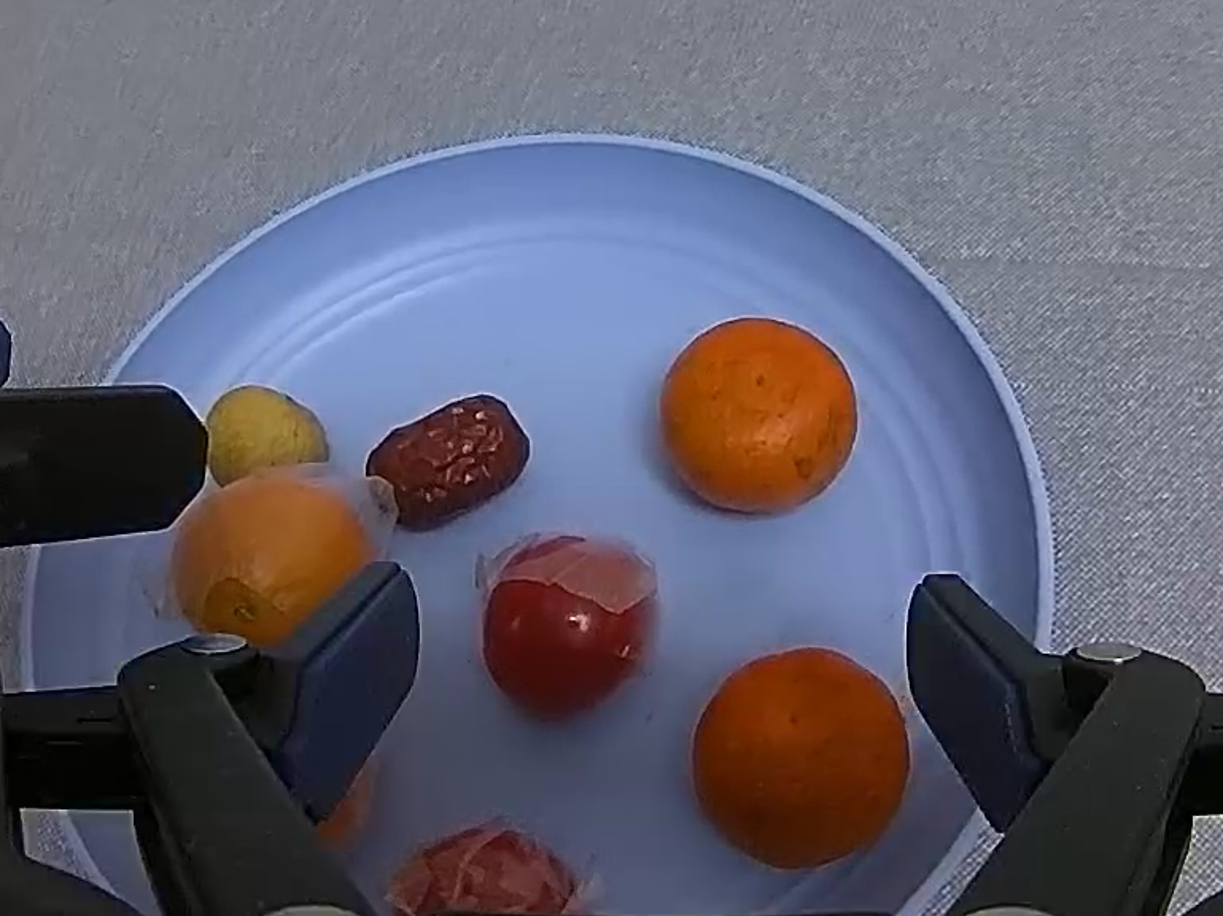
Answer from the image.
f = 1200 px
If something is placed just left of the small yellow fruit at <255, 428> in the picture, is it on the side of the small yellow fruit at <255, 428> that faces the orange at <757, 406>? Return JSON.

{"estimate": "no"}

Which sideways nudge to the red fruit at <573, 608> is the risky one with the small yellow fruit at <255, 428> nearby, left or right from the camera's view? Return JSON.

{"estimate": "left"}

A pointer held at the red fruit at <573, 608> should indicate the orange at <757, 406>. Which way in the image does it aim horizontally, left or right? Return JSON.

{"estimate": "right"}

If rows were numbered upward starting from the bottom edge, which of the orange at <757, 406> or the red fruit at <573, 608> would be in a higher-numbered row? Return JSON.

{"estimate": "the orange"}

